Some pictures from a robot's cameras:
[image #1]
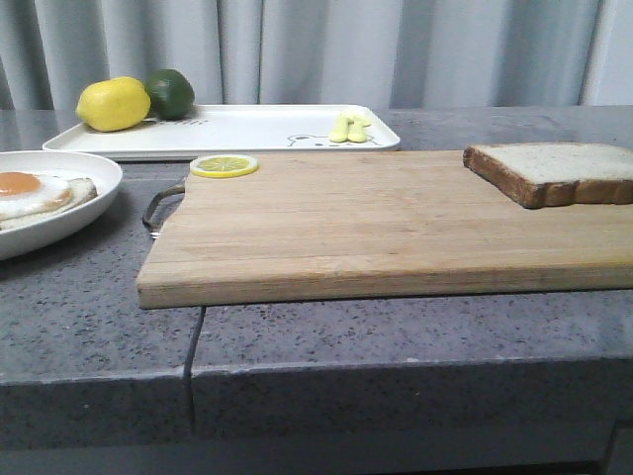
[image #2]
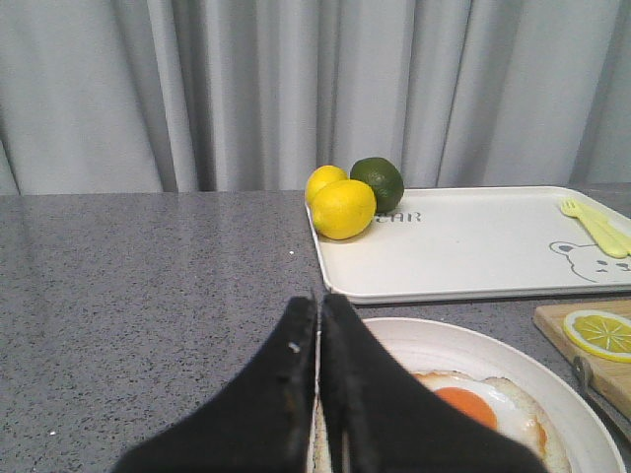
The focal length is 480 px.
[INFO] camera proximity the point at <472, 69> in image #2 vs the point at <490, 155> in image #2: point at <472, 69> in image #2
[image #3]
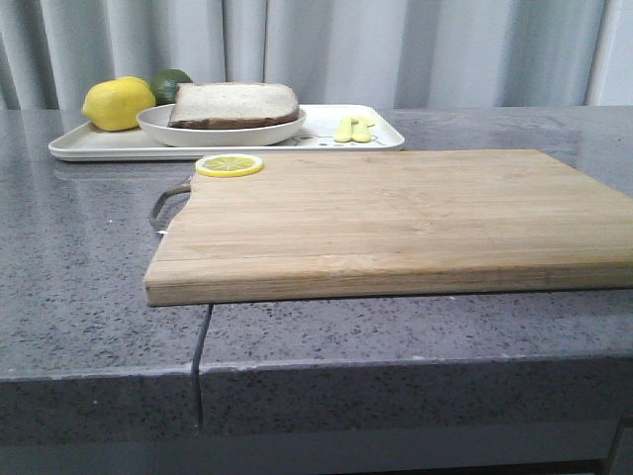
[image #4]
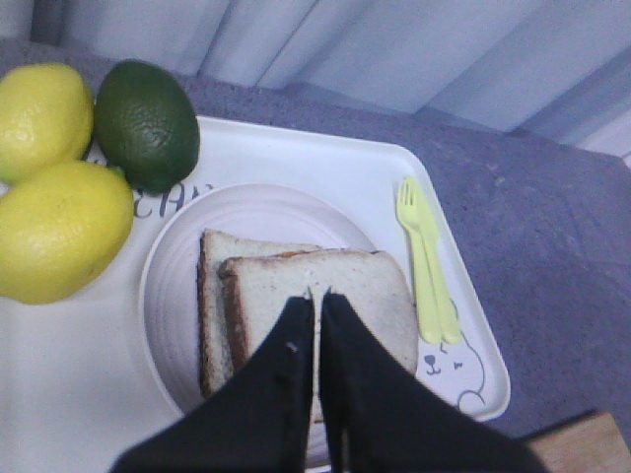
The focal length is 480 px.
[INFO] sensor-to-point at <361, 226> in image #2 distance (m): 0.530
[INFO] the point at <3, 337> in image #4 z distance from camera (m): 0.249
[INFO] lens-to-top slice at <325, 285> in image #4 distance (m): 0.303
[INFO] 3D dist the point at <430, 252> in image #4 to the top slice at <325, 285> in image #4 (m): 0.172
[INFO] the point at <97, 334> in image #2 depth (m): 0.387
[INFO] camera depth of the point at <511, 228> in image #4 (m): 0.549
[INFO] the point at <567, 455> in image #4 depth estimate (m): 0.397
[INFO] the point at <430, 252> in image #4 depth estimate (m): 0.444
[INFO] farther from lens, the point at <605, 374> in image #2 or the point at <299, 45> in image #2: point at <299, 45> in image #2
